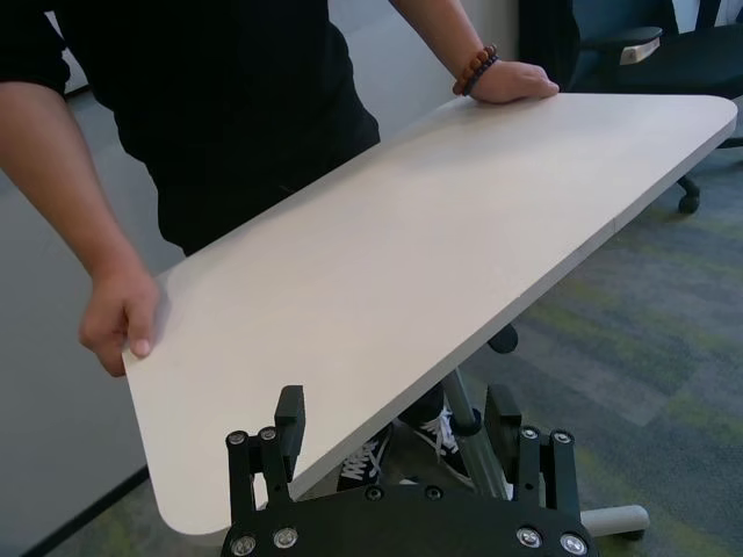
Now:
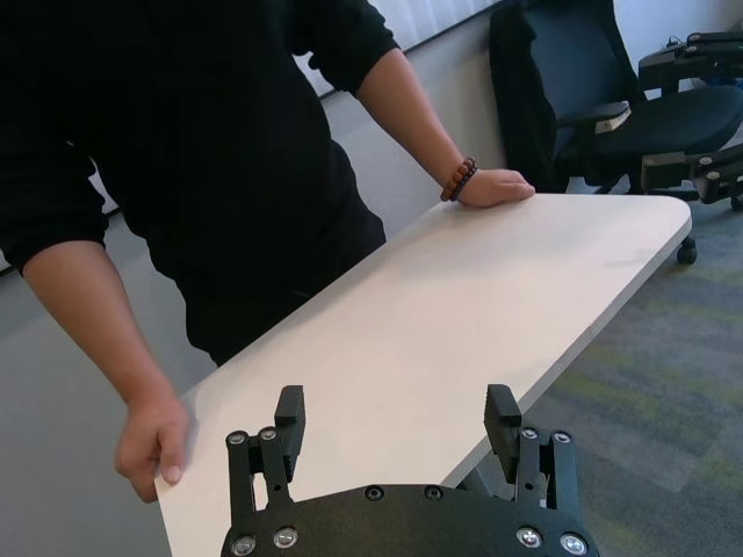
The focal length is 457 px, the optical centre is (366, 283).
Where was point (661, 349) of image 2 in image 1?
[648, 294]
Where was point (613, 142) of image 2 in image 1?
[637, 75]
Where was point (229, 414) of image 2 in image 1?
[204, 294]
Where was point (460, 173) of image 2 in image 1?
[479, 59]
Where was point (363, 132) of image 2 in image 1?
[371, 32]
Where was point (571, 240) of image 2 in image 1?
[597, 138]
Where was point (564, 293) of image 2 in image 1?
[586, 187]
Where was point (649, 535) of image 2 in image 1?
[610, 462]
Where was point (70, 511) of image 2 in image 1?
[42, 398]
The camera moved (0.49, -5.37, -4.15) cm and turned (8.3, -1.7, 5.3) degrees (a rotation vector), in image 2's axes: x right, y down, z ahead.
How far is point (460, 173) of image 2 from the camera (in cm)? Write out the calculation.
Same point in image 1: (479, 59)
Lens distortion: small
Corrected for the turn = (479, 59) rotated by (-8.3, 1.7, -5.3) degrees = (469, 126)
Parallax in y = 126 − 173 = -47 px
Pixels from centre = 126 − 283 = -157 px
Depth = (focal length × move down − pixels from centre × move ahead) / parallax = (457 × (-5.37) − (-157) × (-4.15)) / (-47) = (-2454.09 − 651.55) / (-47) = -3105.64 / (-47) = 66.1 cm
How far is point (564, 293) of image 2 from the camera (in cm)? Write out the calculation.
Same point in image 1: (586, 187)
Lens distortion: small
Corrected for the turn = (586, 187) rotated by (-8.3, 1.7, -5.3) degrees = (591, 233)
Parallax in y = 233 − 293 = -60 px
Pixels from centre = 233 − 283 = -50 px
Depth = (focal length × move down − pixels from centre × move ahead) / parallax = (457 × (-5.37) − (-50) × (-4.15)) / (-60) = (-2454.09 − 207.5) / (-60) = -2661.59 / (-60) = 44.4 cm
